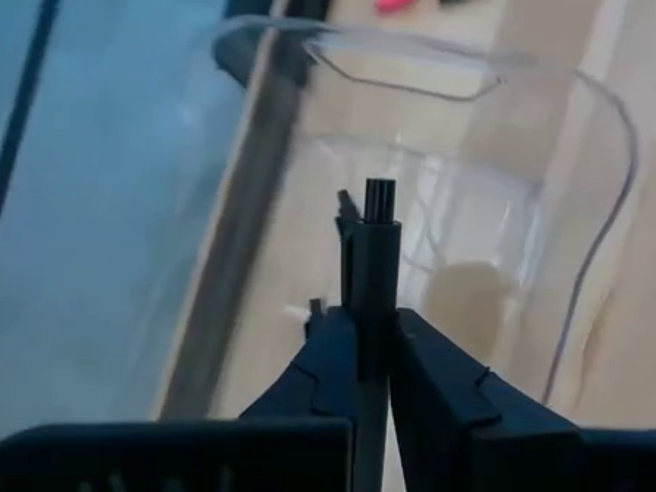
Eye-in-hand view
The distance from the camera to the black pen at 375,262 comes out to 9.9 centimeters.
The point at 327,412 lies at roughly 6.1 centimeters from the camera.
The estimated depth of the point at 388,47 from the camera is 28.4 centimeters.
